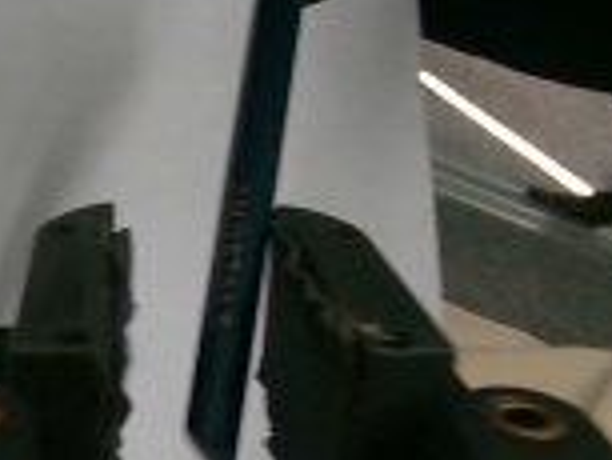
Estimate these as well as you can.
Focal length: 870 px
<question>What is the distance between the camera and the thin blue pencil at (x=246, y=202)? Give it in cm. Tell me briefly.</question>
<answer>The camera is separated from the thin blue pencil at (x=246, y=202) by 11.2 centimeters.</answer>
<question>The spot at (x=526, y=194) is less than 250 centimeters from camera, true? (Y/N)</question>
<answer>Y</answer>
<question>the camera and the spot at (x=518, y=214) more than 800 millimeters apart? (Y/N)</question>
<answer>Y</answer>
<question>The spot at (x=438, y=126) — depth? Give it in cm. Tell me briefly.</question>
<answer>In camera coordinates, the spot at (x=438, y=126) has a depth of 145.9 centimeters.</answer>
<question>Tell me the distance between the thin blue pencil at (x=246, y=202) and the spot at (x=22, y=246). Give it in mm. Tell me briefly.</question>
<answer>distance from the thin blue pencil at (x=246, y=202) to the spot at (x=22, y=246) is roughly 117 millimeters</answer>
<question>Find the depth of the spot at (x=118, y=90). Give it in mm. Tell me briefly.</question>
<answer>Looking through the camera, the spot at (x=118, y=90) is about 266 millimeters away.</answer>
